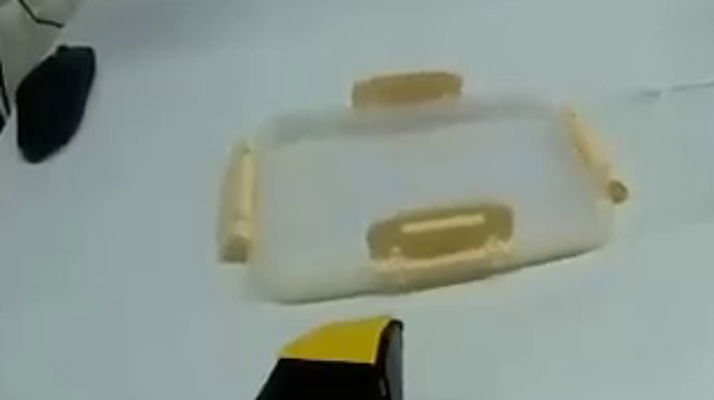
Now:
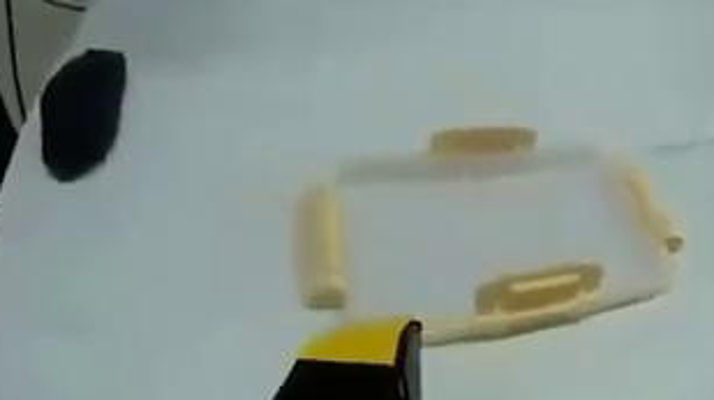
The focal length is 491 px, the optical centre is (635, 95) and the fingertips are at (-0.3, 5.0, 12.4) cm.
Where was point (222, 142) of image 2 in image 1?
[171, 114]
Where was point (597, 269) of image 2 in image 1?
[506, 211]
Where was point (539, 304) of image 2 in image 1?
[444, 250]
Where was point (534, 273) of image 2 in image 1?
[430, 212]
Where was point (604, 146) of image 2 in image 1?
[553, 96]
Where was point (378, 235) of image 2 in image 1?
[295, 189]
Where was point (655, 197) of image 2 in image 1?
[594, 143]
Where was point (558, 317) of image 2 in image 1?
[474, 269]
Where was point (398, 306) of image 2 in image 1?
[303, 258]
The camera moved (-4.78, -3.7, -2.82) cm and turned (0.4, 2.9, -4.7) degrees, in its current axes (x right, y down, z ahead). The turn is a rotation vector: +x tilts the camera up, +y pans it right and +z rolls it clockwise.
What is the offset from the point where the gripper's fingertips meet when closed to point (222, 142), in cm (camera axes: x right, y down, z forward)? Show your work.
In image 1: (171, 114)
Lens distortion: too large to triangulate
Depth ≈ 20.6 cm
Right of the camera ≈ -23.6 cm
Down from the camera ≈ 2.7 cm
Offset = (right, down, depth) − fingertips = (-23.6, 2.7, 20.6) − (-0.3, 5.0, 12.4) = (-23.3, -2.3, 8.2) cm
Would the fingertips close on that exact spot? no
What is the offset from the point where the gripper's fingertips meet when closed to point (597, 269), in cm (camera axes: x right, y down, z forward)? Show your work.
In image 1: (506, 211)
Lens distortion: small
Without the rotation = (506, 211) rotated by (-0.4, -2.9, 4.7) degrees = (469, 204)
Disparity in x = 469 − 597 = -128 px
Pixels from centre = 469 − 635 = -166 px
Depth = (focal length × move right − pixels from centre × move ahead) / disparity = (491 × (-4.78) − (-166) × (-2.82)) / (-128) = (-2346.98 − 468.12) / (-128) = -2815.1 / (-128) = 22.0 cm
Right of the camera ≈ -1.8 cm
Down from the camera ≈ 8.2 cm
Offset = (right, down, depth) − fingertips = (-1.8, 8.2, 22.0) − (-0.3, 5.0, 12.4) = (-1.5, 3.2, 9.6) cm
Would the fingertips close on that exact spot? no
